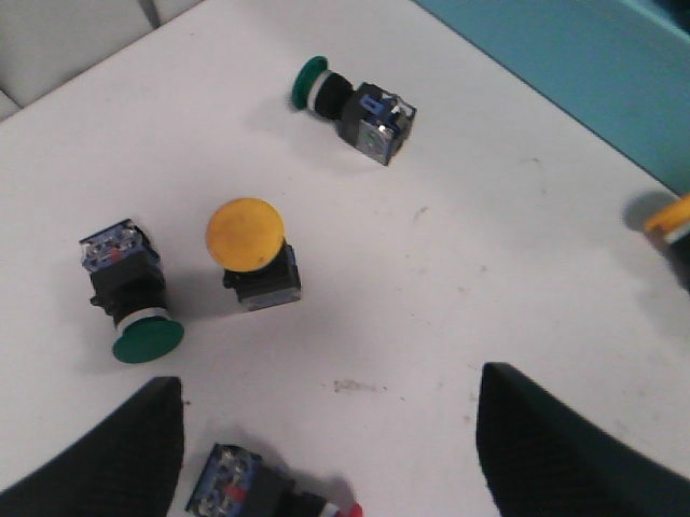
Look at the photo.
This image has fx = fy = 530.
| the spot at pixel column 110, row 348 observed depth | 31.7 cm |
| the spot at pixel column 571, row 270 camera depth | 32.3 cm |
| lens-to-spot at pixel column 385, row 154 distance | 34.9 cm |
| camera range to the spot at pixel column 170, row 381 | 10.2 cm |
